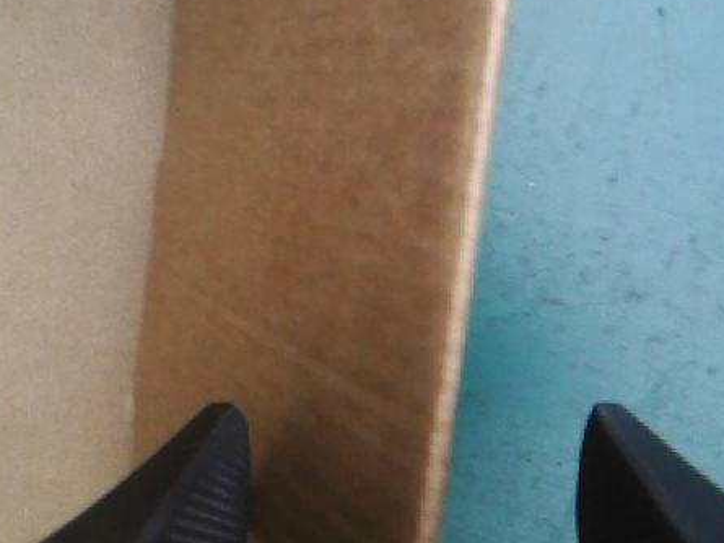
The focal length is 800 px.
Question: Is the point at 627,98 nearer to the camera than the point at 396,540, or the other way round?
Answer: the point at 396,540

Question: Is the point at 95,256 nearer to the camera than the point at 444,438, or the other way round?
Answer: the point at 444,438

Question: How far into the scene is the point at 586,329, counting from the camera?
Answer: 0.200 meters

